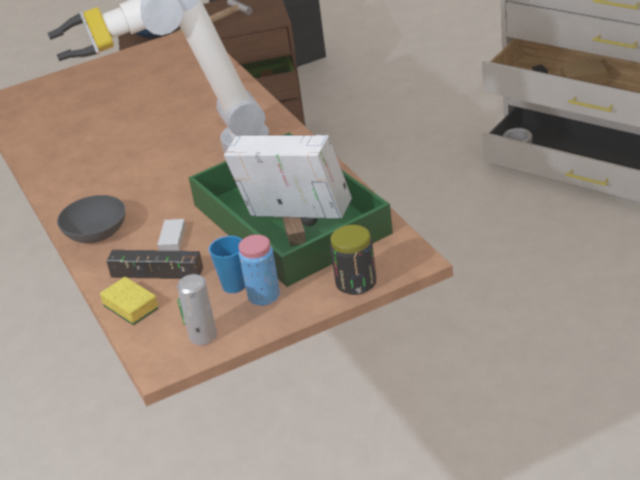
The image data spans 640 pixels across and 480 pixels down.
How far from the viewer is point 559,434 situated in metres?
3.089

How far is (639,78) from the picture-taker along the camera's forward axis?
154.12 inches

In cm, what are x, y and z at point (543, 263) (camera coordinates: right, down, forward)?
(68.6, 7.2, 366.0)

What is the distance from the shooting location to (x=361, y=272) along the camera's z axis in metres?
2.258

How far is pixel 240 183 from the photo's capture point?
2.424 m

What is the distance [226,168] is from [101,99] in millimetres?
605

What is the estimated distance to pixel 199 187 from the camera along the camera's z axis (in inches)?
99.57

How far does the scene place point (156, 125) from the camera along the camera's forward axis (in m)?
2.908

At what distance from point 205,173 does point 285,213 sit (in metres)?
0.240

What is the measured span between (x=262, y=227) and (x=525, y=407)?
1061 mm

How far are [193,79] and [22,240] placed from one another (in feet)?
4.256

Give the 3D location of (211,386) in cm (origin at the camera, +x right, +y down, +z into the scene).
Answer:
(-30.9, 41.7, 338.9)

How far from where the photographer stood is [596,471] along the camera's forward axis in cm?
297.5

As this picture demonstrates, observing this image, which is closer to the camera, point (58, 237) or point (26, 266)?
point (58, 237)

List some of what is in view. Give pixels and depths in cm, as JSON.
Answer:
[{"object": "bowl", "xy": [92, 218], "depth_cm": 259.7}, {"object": "block", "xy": [294, 231], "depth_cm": 242.6}]

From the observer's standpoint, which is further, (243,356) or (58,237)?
(58,237)

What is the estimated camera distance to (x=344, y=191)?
2.395 metres

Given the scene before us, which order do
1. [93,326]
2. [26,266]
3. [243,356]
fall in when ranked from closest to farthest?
[243,356] → [93,326] → [26,266]
